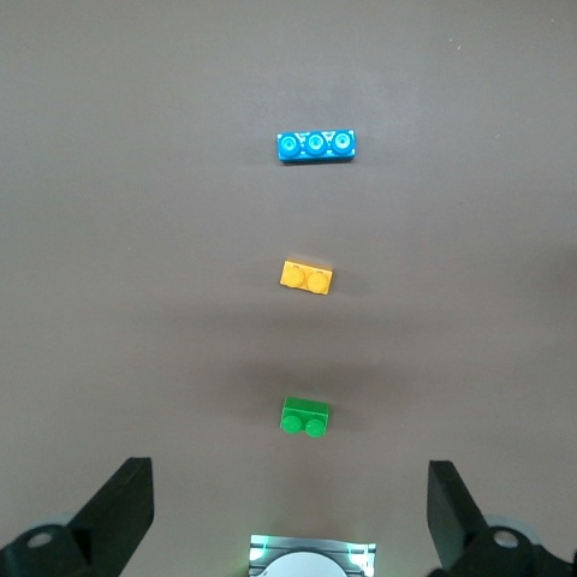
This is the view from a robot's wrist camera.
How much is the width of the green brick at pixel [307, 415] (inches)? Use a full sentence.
The width of the green brick at pixel [307, 415] is 1.7 inches.
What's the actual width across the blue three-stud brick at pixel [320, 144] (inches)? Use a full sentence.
To fit around the blue three-stud brick at pixel [320, 144], the fingers should spread 1.3 inches.
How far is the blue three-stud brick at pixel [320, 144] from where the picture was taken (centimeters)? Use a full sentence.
The estimated depth of the blue three-stud brick at pixel [320, 144] from the camera is 55.8 centimeters.
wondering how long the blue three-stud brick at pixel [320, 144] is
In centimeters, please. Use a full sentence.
Physically, the blue three-stud brick at pixel [320, 144] is about 9.4 centimeters in length.
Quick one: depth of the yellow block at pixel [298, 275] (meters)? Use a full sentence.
In camera coordinates, the yellow block at pixel [298, 275] has a depth of 0.598 meters.
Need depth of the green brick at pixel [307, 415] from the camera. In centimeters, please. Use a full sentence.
The green brick at pixel [307, 415] lies at roughly 63.4 centimeters from the camera.
